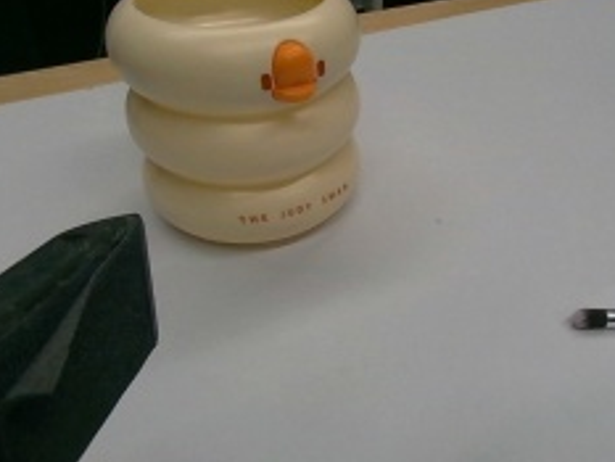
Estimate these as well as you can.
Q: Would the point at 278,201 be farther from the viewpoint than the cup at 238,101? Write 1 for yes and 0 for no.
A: 1
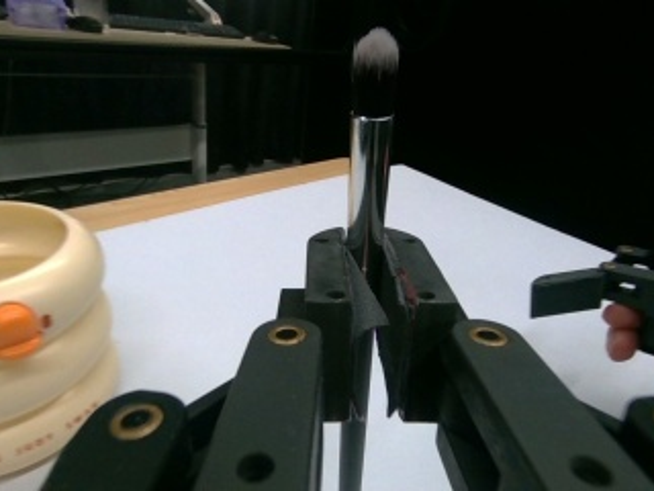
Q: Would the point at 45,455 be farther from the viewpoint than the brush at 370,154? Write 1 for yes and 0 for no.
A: 1
